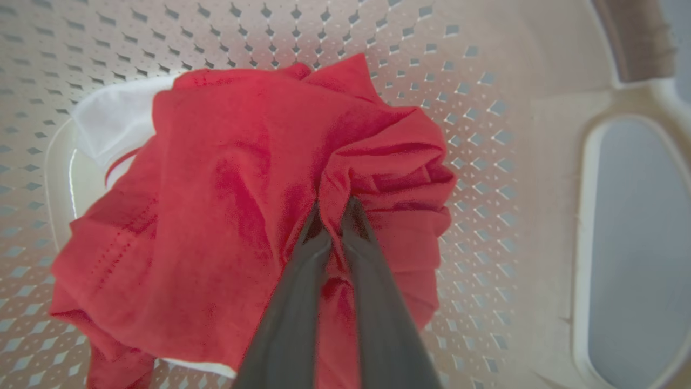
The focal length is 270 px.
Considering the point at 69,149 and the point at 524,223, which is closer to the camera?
the point at 524,223

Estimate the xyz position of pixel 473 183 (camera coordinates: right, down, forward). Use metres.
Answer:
(0.074, -0.003, 0.152)

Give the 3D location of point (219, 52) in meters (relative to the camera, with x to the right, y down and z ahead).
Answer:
(-0.068, -0.075, 0.144)

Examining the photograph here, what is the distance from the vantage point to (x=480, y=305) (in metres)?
0.155

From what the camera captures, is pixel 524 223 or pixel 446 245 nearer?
pixel 524 223

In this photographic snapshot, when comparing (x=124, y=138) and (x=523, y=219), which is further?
(x=124, y=138)

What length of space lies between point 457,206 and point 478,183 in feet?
0.074

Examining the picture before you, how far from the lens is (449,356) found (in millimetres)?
161

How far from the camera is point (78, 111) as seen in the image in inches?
6.51

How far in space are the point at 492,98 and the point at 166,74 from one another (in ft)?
0.610

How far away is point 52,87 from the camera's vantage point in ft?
0.463

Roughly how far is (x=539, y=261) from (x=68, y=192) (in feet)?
0.960

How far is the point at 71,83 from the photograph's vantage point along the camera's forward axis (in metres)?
0.145

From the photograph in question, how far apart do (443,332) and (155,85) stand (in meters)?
0.246

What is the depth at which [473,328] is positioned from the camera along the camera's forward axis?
156mm

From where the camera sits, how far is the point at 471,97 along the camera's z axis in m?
0.131

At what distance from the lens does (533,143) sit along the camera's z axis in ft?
0.377

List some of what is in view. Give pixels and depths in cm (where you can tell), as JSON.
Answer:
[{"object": "clothes", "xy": [216, 189]}, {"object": "basket", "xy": [486, 135], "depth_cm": 13.5}]
